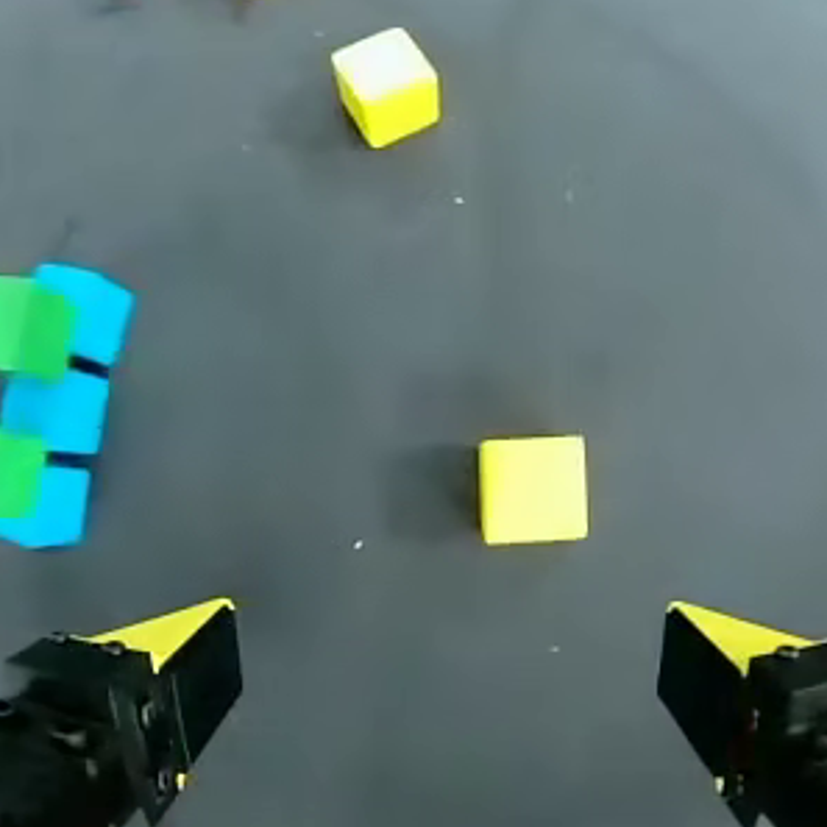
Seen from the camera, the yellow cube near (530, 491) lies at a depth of 16.6 cm.
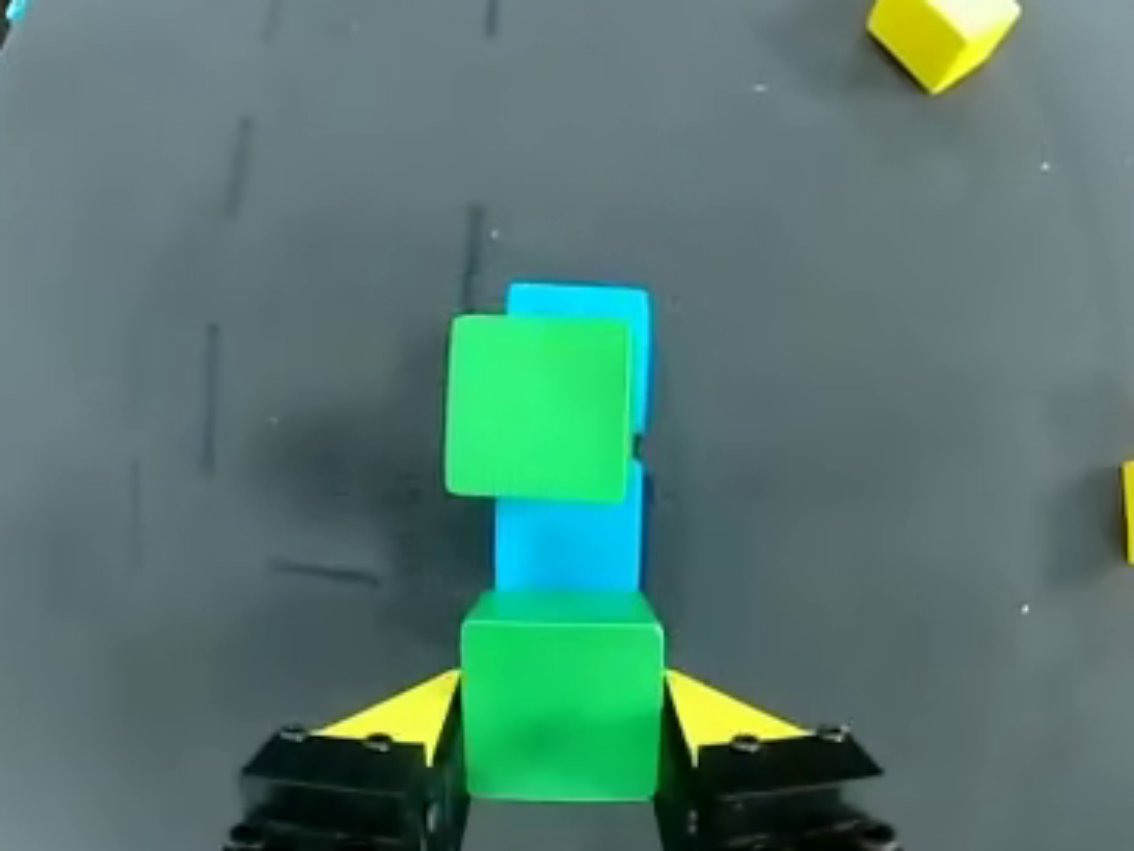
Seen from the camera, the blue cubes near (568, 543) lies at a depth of 13.4 cm.
